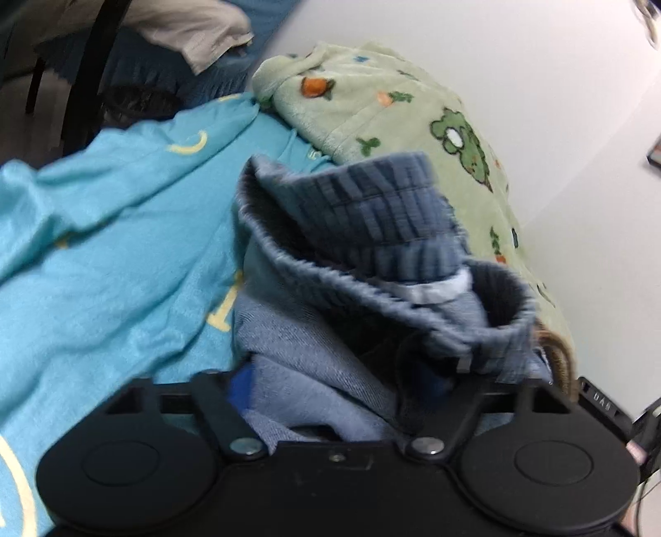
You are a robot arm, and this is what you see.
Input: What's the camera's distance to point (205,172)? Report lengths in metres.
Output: I'd estimate 0.254 m.
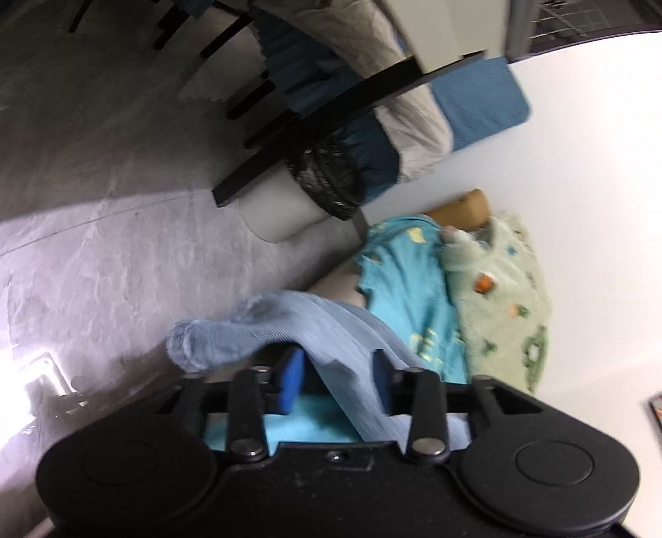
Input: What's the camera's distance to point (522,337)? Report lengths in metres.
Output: I'd estimate 0.637 m.
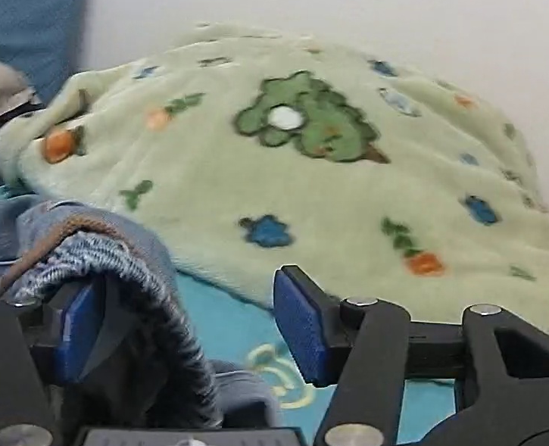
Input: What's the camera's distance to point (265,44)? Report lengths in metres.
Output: I'd estimate 0.862 m.
